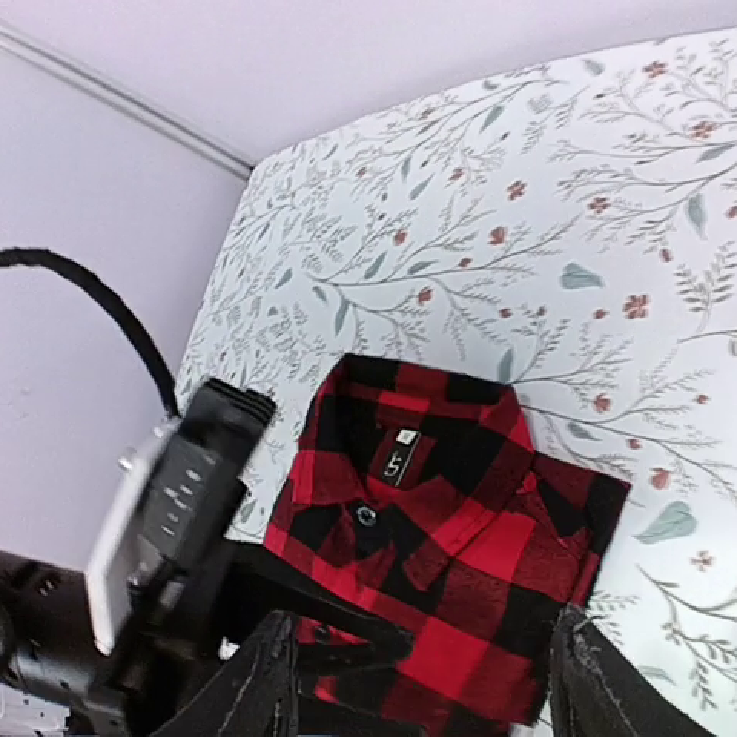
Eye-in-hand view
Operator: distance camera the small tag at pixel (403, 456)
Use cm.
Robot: ~35.3 cm.
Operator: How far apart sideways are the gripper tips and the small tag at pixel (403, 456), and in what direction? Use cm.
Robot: Left by 0.9 cm.
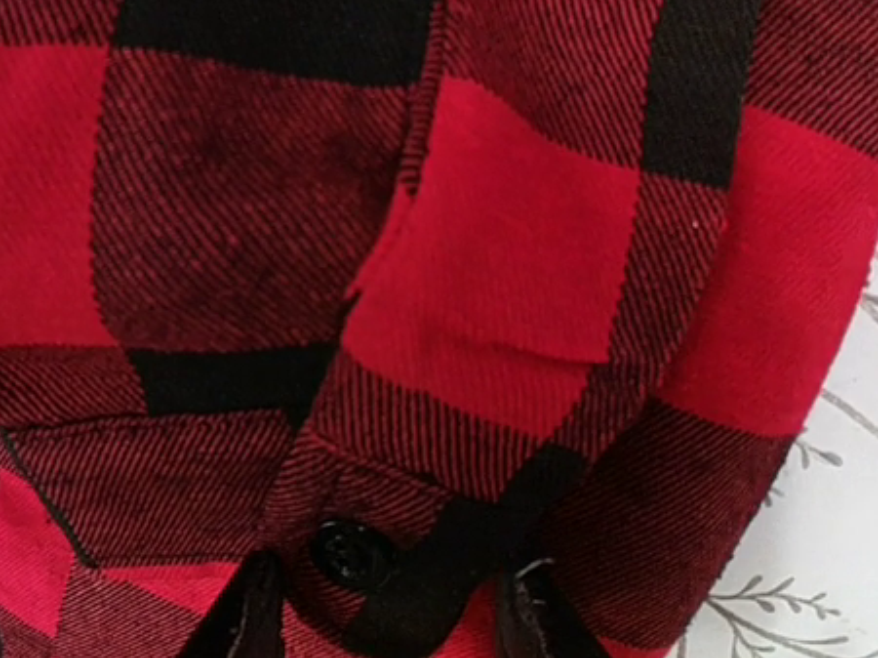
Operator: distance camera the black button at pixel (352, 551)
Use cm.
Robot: ~8.1 cm.
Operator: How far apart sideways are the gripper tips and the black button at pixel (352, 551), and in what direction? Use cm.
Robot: Left by 0.5 cm.
